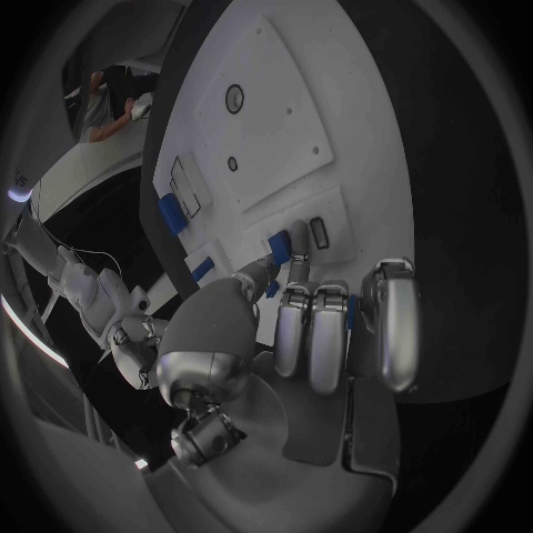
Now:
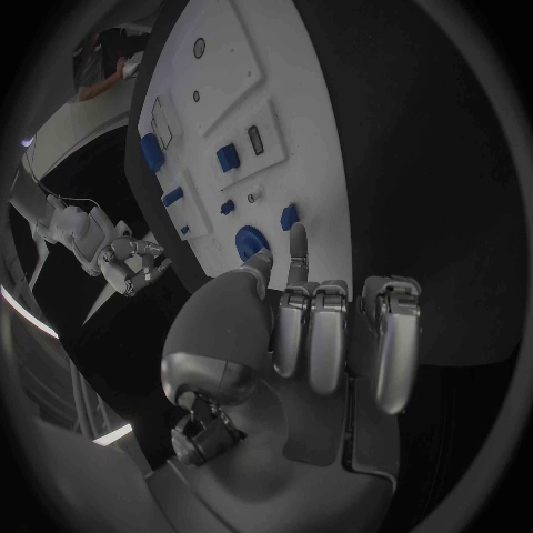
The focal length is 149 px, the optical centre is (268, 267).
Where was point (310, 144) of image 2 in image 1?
[381, 243]
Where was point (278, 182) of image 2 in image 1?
[338, 274]
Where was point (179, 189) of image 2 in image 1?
[208, 260]
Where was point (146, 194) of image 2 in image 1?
[164, 248]
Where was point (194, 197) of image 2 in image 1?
[228, 269]
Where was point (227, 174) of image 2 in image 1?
hidden
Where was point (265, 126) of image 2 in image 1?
[334, 221]
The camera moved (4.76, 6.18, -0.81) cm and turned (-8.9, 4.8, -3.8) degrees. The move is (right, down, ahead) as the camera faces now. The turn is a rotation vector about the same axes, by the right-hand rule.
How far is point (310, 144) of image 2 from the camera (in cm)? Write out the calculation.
Same point in image 1: (381, 243)
Lens distortion: too large to triangulate
Depth by eye ≈ 11.4 cm
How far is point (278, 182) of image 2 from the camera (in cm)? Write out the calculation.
Same point in image 1: (338, 274)
Lens distortion: too large to triangulate
Depth by eye ≈ 15.2 cm
